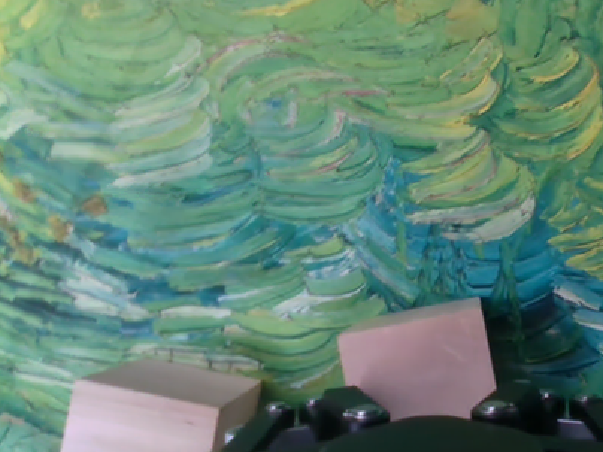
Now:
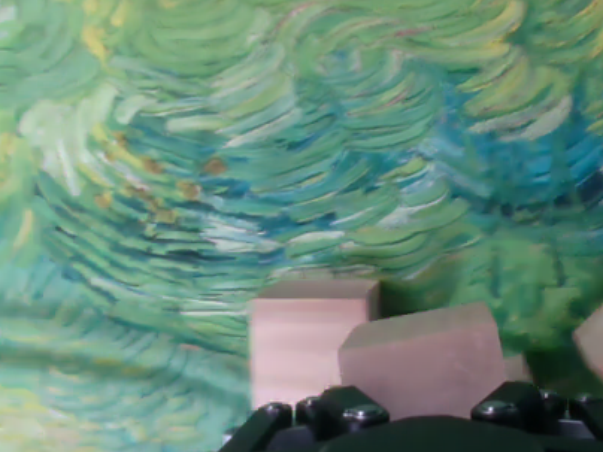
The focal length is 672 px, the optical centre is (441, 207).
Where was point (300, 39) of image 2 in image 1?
[231, 79]
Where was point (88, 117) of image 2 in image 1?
out of view
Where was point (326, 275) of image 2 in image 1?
[199, 362]
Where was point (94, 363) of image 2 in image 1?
out of view
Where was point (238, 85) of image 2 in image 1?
[146, 117]
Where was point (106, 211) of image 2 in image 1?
out of view
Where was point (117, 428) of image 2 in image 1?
out of view
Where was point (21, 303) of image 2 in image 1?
out of view
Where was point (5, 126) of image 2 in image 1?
out of view
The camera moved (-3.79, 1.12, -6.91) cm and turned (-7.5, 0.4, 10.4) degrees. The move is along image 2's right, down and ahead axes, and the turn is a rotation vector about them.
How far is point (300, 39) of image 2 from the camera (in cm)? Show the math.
Same point in image 1: (231, 79)
Lens distortion: small
With the camera's turn undone = (231, 79) rotated by (7.5, -0.4, -10.4) degrees = (191, 28)
Disparity in x = 191 - 300 = -109 px
Pixels from centre = 191 - 441 = -250 px
Depth = (focal length · move right - pixels from centre · move ahead) / disparity = (672 · (-3.79) - (-250) · (-6.91)) / (-109) = (-2546.88 - 1727.5) / (-109) = -4274.38 / (-109) = 39.2 cm
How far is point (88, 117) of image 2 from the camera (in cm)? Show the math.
Same point in image 1: out of view, so can't triangulate
Depth by eye ≈ 39.5 cm
